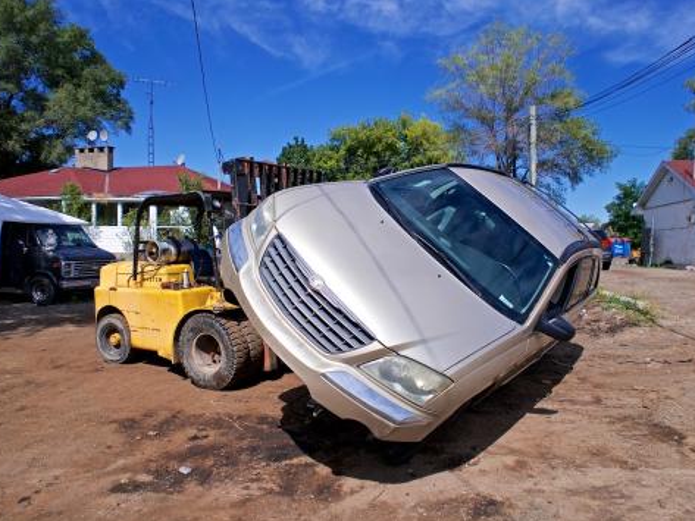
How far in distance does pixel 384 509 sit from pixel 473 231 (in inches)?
86.8

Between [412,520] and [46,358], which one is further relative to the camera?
[46,358]

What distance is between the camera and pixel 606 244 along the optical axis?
15820mm

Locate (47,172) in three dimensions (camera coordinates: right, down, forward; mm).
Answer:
(-15480, -4549, 31043)

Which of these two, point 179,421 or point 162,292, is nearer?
point 179,421

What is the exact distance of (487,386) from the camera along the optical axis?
12.7 ft

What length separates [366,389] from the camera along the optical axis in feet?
11.3

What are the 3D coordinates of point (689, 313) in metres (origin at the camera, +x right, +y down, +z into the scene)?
(5.48, 0.85, 9.57)

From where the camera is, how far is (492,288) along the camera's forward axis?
165 inches

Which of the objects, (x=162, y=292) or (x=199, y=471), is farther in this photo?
(x=162, y=292)

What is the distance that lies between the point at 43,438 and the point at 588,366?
5.65 meters

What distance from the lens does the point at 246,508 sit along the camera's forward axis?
3.58m

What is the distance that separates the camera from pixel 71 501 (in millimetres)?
3705

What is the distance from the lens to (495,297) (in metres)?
4.14

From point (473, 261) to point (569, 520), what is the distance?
1.80 metres

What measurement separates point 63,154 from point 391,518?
120 feet

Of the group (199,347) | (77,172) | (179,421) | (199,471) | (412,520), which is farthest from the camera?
(77,172)

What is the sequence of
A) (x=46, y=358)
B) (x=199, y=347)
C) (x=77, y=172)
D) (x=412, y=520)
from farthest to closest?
(x=77, y=172) > (x=46, y=358) > (x=199, y=347) > (x=412, y=520)

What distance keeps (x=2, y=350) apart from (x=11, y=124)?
3037 cm

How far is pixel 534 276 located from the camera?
4419 mm

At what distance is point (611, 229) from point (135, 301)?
3531cm

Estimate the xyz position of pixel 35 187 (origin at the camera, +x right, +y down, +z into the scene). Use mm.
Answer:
(-14747, -3475, 28447)

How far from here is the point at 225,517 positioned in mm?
3469
